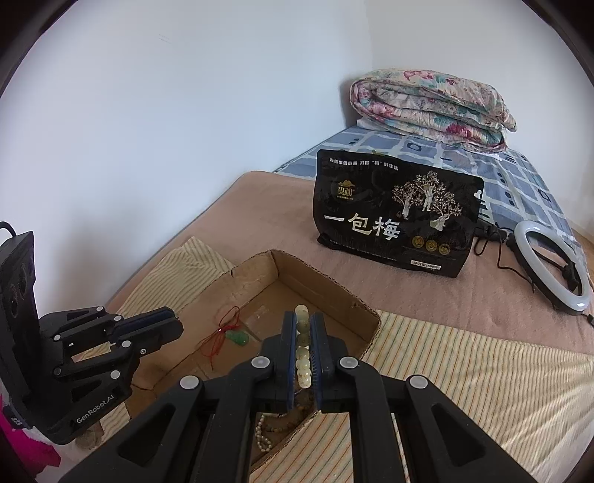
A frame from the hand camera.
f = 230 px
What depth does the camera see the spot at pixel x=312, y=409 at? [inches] Estimated at 7.7 in.
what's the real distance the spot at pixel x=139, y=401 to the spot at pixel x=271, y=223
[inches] Estimated: 14.4 in.
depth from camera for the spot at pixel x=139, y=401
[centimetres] 17.5 cm from the camera.
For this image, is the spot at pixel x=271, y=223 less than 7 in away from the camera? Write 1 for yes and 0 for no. 0
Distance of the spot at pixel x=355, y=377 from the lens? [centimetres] Somewhere near 7.1 cm.
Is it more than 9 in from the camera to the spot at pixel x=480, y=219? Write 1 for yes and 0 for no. 1
